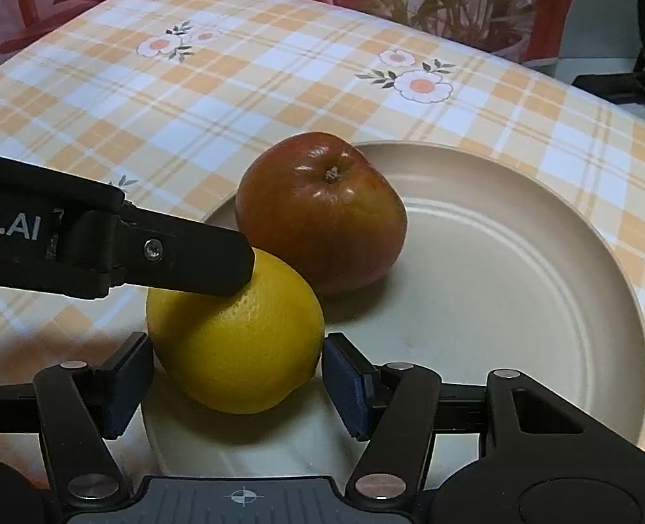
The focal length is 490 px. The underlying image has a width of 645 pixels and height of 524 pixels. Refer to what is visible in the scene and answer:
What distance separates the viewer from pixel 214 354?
125mm

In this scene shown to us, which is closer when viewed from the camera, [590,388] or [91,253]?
[91,253]

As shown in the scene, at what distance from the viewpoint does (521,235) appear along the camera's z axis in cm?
21.4

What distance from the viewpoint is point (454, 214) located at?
224 mm

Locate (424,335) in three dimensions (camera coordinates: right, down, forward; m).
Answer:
(0.042, 0.030, 0.194)

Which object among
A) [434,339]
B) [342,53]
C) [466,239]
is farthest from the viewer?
[342,53]

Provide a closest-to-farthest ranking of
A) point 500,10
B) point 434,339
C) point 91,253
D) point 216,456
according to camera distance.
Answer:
point 91,253, point 216,456, point 434,339, point 500,10

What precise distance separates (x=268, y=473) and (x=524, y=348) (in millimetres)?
111

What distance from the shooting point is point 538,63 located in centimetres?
85.5

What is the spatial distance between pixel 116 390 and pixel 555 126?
0.29m

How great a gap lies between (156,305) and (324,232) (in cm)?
6.2

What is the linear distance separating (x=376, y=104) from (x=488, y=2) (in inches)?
22.87

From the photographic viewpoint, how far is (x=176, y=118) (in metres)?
0.29

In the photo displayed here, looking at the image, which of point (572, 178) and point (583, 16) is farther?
point (583, 16)

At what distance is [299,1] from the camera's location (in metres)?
0.41

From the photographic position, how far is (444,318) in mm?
197

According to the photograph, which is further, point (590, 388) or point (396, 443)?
point (590, 388)

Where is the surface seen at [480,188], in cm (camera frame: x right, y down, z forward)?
(7.6, -3.3, 22.2)

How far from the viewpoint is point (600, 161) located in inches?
10.30

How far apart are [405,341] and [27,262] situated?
154mm

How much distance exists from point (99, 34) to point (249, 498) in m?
0.44

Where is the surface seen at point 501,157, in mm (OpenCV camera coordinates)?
(104, -57, 263)

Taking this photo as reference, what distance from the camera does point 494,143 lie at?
271 millimetres
